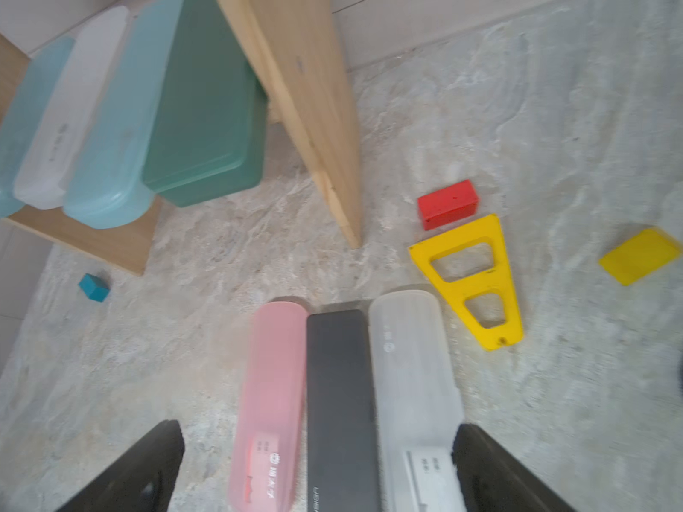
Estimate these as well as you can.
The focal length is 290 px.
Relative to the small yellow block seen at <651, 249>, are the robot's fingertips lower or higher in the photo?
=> lower
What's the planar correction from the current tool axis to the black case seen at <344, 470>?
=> right by 2.6 centimeters / down by 19.6 centimeters
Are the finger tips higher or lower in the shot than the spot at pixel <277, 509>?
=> higher
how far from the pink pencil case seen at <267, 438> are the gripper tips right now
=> ~26.7 centimeters
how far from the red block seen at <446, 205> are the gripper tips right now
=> ~29.5 centimeters
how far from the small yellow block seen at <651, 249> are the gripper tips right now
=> ~33.4 centimeters
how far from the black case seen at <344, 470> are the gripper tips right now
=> ~22.4 centimeters
